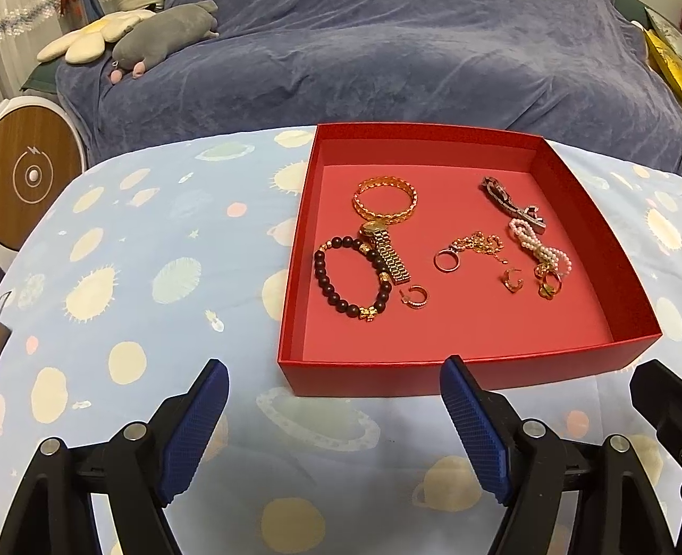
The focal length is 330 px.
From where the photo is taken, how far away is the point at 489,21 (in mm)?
808

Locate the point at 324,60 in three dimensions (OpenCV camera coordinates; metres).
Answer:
(-0.040, -0.548, 0.705)

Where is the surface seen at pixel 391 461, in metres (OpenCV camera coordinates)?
(0.028, 0.101, 0.160)

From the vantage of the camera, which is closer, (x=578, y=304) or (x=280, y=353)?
(x=280, y=353)

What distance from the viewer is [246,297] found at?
0.23m

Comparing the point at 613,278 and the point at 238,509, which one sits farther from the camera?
the point at 613,278

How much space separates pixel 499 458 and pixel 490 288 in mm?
181

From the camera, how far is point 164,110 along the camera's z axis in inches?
30.67

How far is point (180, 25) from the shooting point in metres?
0.79

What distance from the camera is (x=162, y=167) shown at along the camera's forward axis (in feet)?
1.21

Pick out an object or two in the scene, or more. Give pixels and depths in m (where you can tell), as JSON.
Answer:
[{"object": "ring", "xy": [437, 265]}, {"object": "gold bangle", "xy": [386, 200]}, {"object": "shallow red box", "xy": [413, 379], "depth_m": 0.163}, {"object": "dark beaded bracelet", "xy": [334, 288]}, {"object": "small gold earring", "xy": [513, 280], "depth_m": 0.229}, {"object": "gold charm", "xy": [549, 286], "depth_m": 0.221}]

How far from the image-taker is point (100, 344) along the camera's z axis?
21.0 centimetres

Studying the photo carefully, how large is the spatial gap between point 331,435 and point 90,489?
5.41 inches

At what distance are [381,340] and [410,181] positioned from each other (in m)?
0.17

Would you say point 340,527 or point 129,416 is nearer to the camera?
point 340,527

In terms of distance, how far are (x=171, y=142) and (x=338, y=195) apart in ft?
2.67

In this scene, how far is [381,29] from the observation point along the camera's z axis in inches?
31.19

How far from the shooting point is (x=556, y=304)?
214 millimetres
